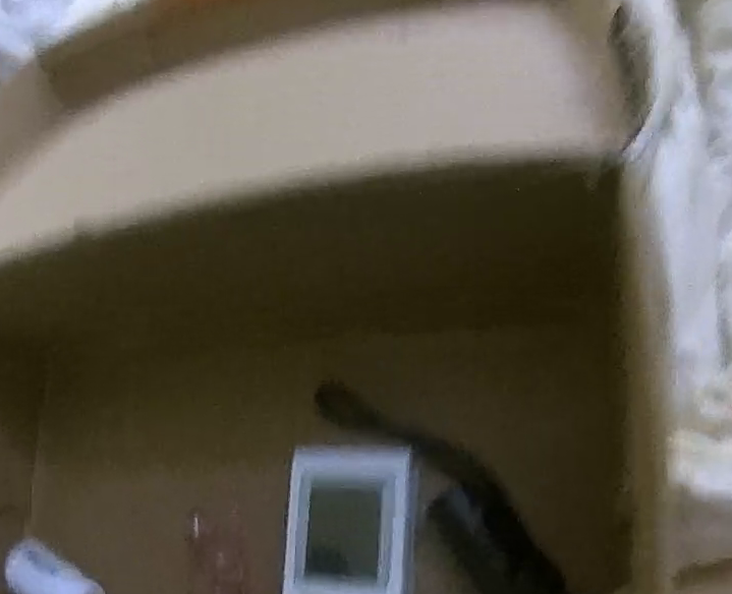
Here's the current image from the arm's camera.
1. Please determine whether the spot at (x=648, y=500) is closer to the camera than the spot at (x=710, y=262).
yes
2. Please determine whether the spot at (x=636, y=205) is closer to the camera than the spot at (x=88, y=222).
yes
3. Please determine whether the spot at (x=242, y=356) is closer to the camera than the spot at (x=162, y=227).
no
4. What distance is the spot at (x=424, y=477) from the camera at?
about 21.3 centimeters
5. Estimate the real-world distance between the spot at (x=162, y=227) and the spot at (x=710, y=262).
about 21.1 centimeters
